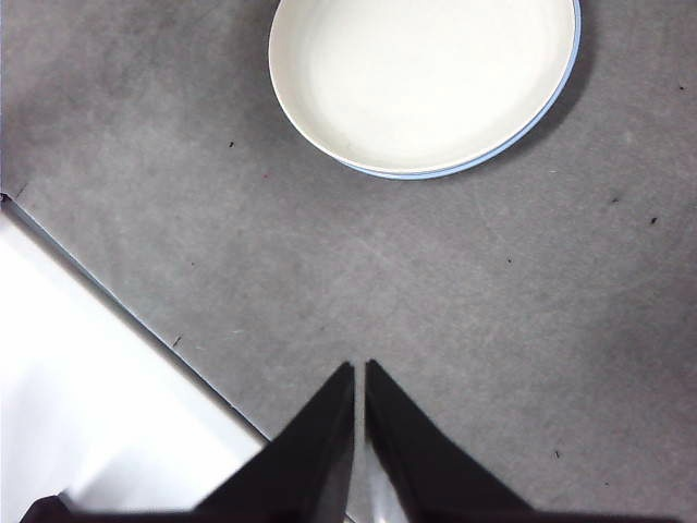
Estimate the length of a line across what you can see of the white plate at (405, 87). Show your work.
True size ≈ 18.7 cm
Edge pixels: (274, 89), (560, 89)
Size in pixels = 560 − 274 = 286 px
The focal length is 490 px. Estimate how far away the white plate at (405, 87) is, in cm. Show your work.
Distance = focal length × true size ÷ size in pixels = 490 × 18.7 ÷ 286 = 32.0 cm
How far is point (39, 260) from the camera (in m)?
0.42
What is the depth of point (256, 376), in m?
0.34
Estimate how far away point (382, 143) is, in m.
0.34
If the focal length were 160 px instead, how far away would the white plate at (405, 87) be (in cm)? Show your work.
Distance = focal length × true size ÷ size in pixels = 160 × 18.7 ÷ 286 = 10.5 cm
